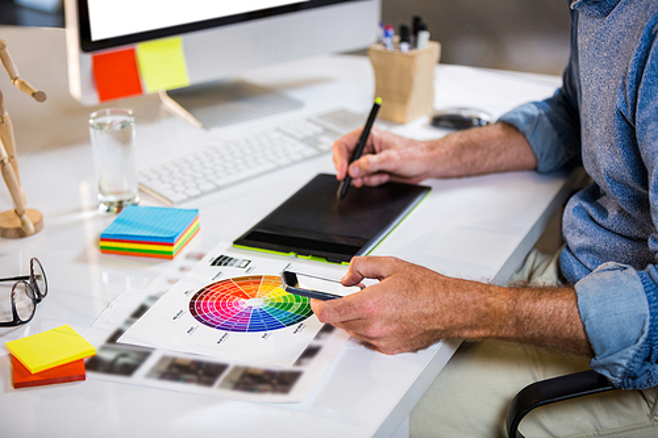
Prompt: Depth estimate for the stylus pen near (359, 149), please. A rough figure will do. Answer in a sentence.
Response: The camera is separated from the stylus pen near (359, 149) by 1.4m.

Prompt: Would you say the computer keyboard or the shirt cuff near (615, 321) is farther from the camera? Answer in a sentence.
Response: Of the pair the computer keyboard and the shirt cuff near (615, 321), the one farther out is the computer keyboard.

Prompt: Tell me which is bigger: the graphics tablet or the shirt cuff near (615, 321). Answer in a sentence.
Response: When sizing up the graphics tablet and the shirt cuff near (615, 321), the larger one is the graphics tablet.

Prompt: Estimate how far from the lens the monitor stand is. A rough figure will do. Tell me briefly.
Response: The monitor stand is at a depth of 1.7m.

